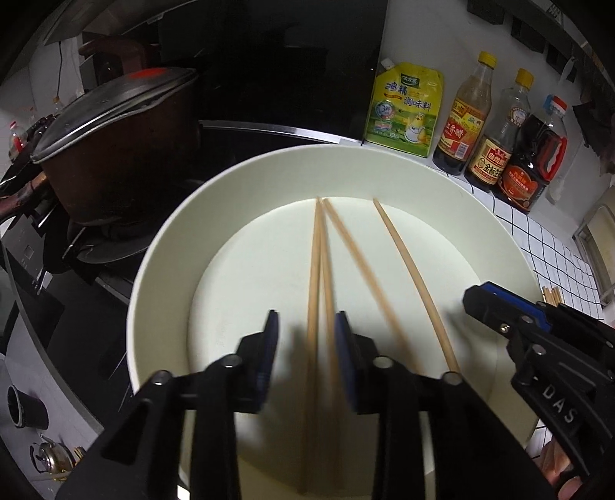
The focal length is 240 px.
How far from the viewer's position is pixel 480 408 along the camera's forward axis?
4.7cm

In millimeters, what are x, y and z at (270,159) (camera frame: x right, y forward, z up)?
(-31, 186, 83)

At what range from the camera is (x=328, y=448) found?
4.33 inches

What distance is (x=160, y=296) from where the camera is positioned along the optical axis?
0.409ft

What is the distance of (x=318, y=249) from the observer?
19.9 cm

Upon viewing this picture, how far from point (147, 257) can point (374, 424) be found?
0.573 feet

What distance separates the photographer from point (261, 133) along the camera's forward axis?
39.2cm

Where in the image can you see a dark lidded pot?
(115, 154)

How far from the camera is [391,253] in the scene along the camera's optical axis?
20.1 centimetres

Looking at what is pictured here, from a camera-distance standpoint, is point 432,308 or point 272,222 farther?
point 272,222

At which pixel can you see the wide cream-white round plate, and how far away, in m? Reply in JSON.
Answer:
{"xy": [161, 277], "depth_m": 0.127}

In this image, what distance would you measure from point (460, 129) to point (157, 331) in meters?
0.460

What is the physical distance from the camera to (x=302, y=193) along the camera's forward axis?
22.5 cm

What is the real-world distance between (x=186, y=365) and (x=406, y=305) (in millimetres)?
169

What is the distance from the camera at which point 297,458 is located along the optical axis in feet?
0.345

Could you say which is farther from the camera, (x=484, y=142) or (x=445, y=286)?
(x=484, y=142)

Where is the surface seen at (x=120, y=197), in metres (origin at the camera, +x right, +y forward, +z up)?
(-0.157, 0.147, 0.051)

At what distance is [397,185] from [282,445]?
0.797 feet

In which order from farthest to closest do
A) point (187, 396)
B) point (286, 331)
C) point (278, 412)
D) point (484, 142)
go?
point (484, 142) > point (286, 331) > point (278, 412) > point (187, 396)
